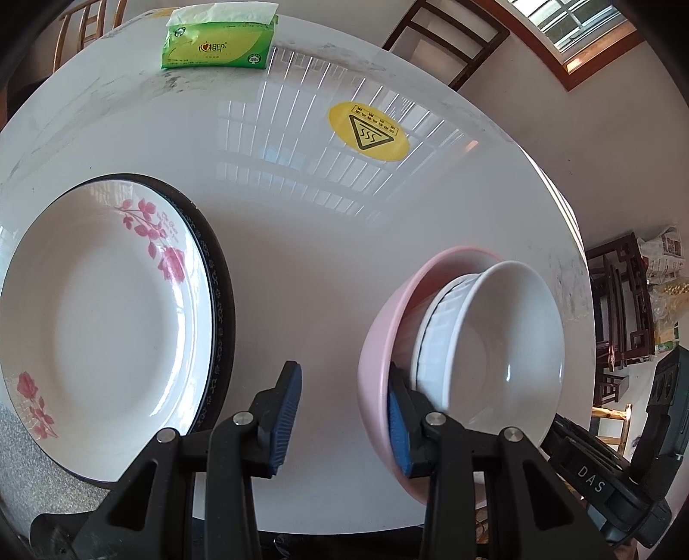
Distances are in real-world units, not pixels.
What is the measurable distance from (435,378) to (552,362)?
0.105 metres

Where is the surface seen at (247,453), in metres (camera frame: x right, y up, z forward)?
(-0.027, -0.045, 0.064)

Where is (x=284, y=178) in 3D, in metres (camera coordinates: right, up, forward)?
(-0.044, 0.095, 0.194)

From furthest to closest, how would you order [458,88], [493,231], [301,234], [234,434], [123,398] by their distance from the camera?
[458,88] → [493,231] → [301,234] → [123,398] → [234,434]

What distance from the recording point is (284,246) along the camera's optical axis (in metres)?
0.181

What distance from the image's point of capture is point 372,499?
0.161 meters

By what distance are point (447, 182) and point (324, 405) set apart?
0.272 meters

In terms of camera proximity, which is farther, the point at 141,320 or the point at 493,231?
the point at 493,231

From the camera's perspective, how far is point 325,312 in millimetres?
181

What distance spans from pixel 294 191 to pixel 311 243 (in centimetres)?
4.7

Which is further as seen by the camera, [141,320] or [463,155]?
[463,155]

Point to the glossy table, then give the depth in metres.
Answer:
[301,142], 0.208 metres

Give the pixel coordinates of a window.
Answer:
(581, 30)

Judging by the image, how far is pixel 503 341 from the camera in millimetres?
150

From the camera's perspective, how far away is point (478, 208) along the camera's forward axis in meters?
0.286

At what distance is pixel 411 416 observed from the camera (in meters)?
0.079

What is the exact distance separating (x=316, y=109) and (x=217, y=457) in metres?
0.297

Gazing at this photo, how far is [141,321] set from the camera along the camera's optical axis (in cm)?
12.3

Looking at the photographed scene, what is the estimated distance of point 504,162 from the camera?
0.372 m
